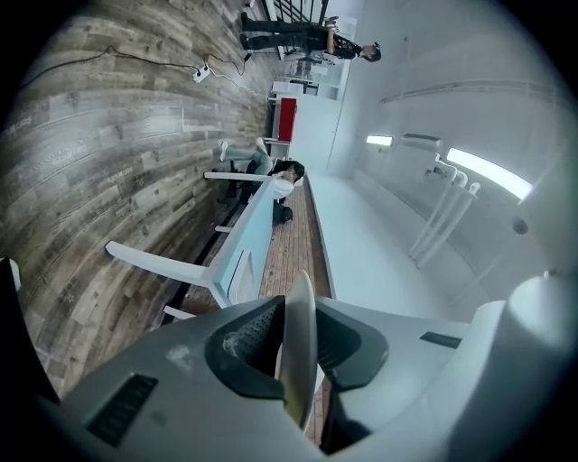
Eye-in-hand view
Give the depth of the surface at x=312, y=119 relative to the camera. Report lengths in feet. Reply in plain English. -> Close to 11.6 feet.
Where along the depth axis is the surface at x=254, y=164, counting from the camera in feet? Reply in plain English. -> 5.1 feet, roughly.
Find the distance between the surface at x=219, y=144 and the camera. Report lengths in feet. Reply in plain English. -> I'd say 4.6 feet.
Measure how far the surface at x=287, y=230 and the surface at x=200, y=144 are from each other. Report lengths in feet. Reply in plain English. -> Around 4.9 feet, point to point.
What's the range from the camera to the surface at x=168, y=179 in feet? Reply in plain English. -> 2.6 feet.
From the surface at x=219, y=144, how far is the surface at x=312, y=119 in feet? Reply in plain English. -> 11.7 feet or so.
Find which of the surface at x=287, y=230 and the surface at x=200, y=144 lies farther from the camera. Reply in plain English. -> The surface at x=287, y=230 is more distant.
